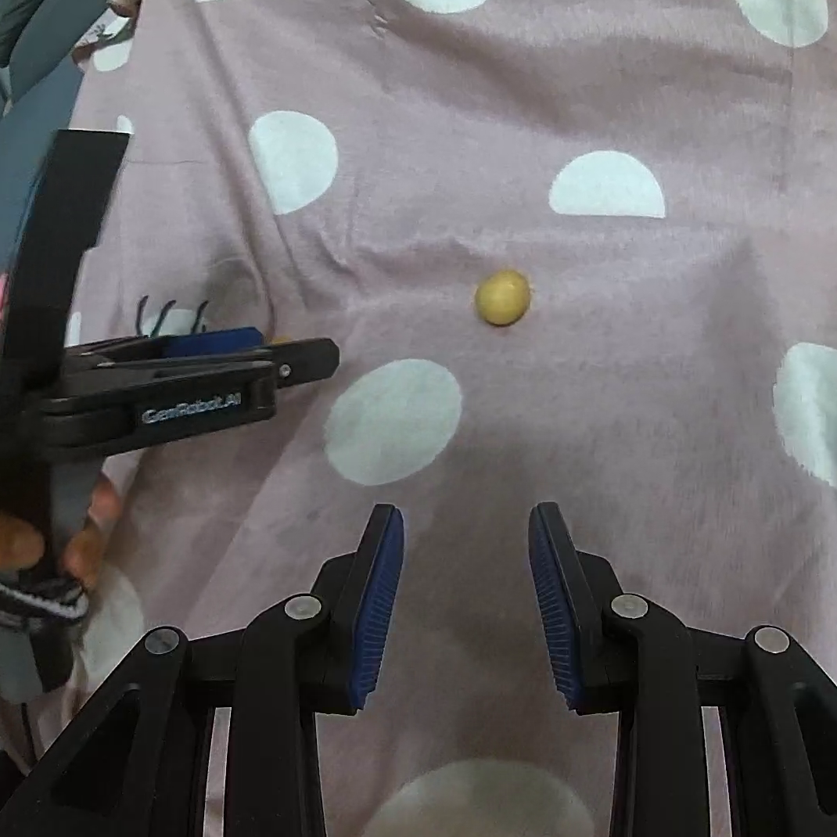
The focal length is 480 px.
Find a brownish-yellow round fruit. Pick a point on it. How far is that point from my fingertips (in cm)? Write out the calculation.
Where the fingertips would meet: at (473, 524), depth ≈ 12.9 cm
Brownish-yellow round fruit: at (504, 295), depth ≈ 22.7 cm
Forward = object depth - fingertip depth = 22.7 - 12.9 = 9.8 cm
Right of the fingertips ≈ 1.6 cm
Down from the fingertips ≈ -8.3 cm
Straight-line distance = √(forward² + right² + down²) = √(9.8² + 1.6² + (-8.3)²) = 12.9 cm
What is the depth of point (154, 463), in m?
0.20
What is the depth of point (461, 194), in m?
0.26
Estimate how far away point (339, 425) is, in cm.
22.9
